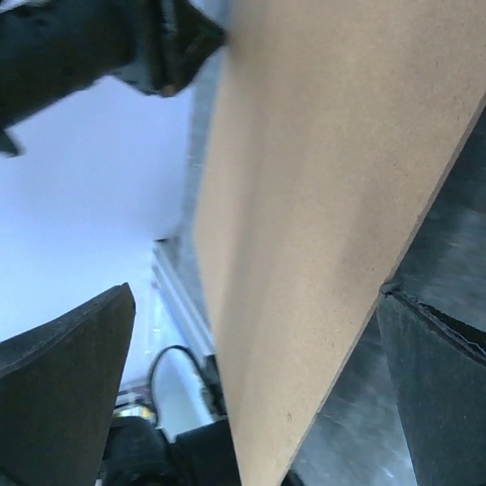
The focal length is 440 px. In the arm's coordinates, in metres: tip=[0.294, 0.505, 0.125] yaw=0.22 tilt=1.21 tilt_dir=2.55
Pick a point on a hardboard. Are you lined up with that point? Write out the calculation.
Hardboard: pixel (359, 80)
Where the gripper would land if lowered straight down: (359, 279)
Error right in the image ~ -0.012 m
Error up in the image ~ 0.079 m
Image right, in the arm's axes = (cos(yaw), sin(yaw)) = (cos(0.22), sin(0.22)) = (0.976, 0.218)
Image up, in the arm's axes = (-sin(yaw), cos(yaw)) = (-0.218, 0.976)
Move = error right * image right + error up * image up = -0.012 * (0.976, 0.218) + 0.079 * (-0.218, 0.976) = (-0.029, 0.074) m
Target = tip + move = (0.294, 0.505) + (-0.029, 0.074) = (0.265, 0.579) m
Distance to move = sqrt((-0.029)**2 + 0.074**2) = 0.079 m
Lined up (within 0.02 m)? 0.079 >= 0.02, so no
